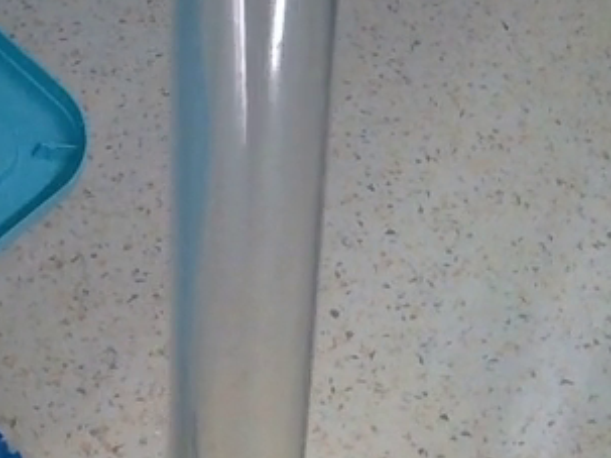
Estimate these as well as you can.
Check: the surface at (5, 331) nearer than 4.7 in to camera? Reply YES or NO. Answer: NO.
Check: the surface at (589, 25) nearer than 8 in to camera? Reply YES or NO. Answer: NO.
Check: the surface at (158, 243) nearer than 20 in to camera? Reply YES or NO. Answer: YES.
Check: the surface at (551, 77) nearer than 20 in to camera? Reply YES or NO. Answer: YES.
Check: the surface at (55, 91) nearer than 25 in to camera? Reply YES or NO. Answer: YES.
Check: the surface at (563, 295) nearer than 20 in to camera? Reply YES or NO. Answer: YES.
